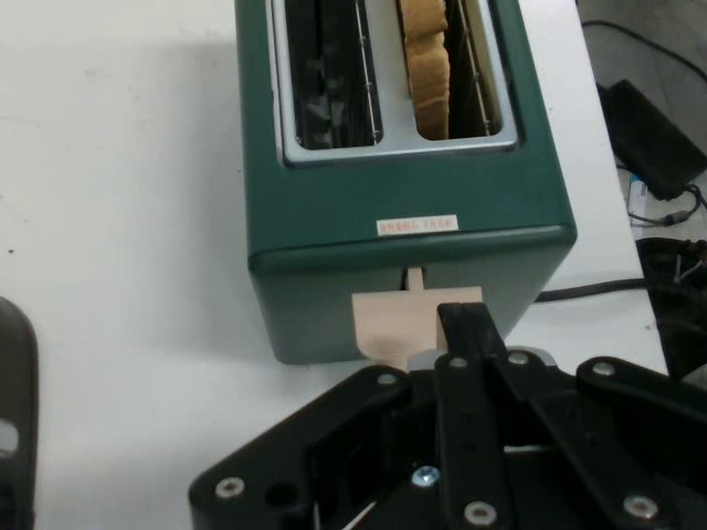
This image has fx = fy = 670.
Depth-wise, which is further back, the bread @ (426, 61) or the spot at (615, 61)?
the spot at (615, 61)
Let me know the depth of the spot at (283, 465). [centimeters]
11.5 cm
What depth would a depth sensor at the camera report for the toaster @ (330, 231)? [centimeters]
24.8 cm
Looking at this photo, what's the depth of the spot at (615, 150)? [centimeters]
110.4 cm
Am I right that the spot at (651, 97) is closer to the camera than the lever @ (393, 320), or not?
no
